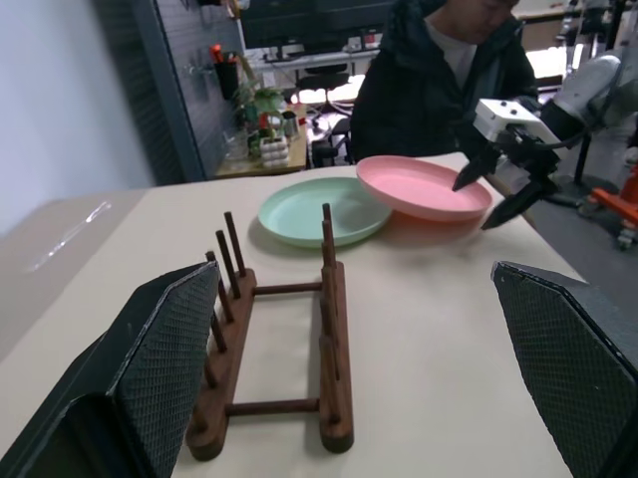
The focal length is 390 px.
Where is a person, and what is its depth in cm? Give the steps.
Location: (439, 69)
Edges: (363, 80), (534, 78)
Span in the image = sqrt((534 - 363)^2 + (80 - 78)^2) = 171 px
Real span: about 42.4 cm
Depth = focal length * real span / span in the image = 390 * 42.4 / 171 = 96.7 cm
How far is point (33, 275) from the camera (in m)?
0.52
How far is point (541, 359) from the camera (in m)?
0.08
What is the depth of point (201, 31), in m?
1.23
